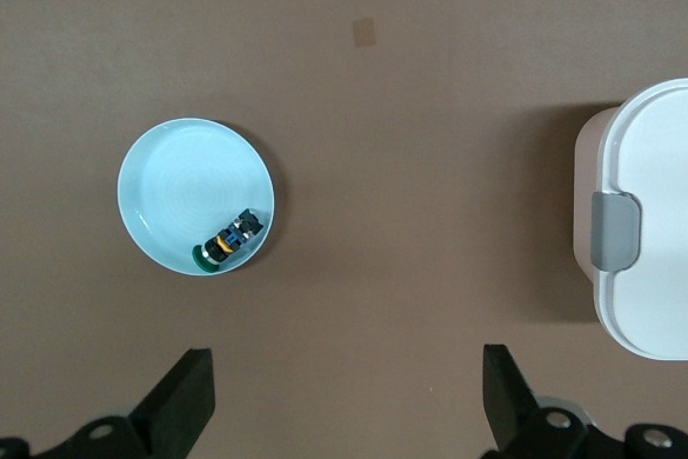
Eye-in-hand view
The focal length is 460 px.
If the gripper were to line up with the blue plate located at (192, 173), would it shift left or right? Answer in a sentence.
Aligning the TCP with the blue plate located at (192, 173) requires a shift to the left.
Can you tell how far the blue plate located at (192, 173) is from the camera? Answer in a sentence.
The estimated depth of the blue plate located at (192, 173) from the camera is 538 millimeters.
